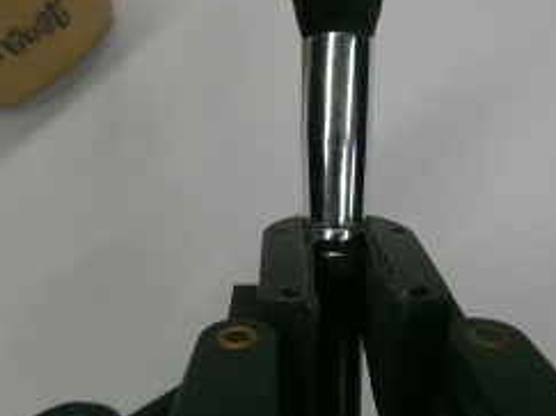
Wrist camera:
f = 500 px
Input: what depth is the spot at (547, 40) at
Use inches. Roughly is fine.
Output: 8 in.
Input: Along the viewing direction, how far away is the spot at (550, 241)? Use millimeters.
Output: 185 mm.
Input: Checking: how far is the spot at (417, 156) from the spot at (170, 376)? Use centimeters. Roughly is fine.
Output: 13 cm.
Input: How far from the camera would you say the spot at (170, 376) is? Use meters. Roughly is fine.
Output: 0.18 m.
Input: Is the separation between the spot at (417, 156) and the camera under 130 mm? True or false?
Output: False.
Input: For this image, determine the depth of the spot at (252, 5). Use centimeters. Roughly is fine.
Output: 23 cm.
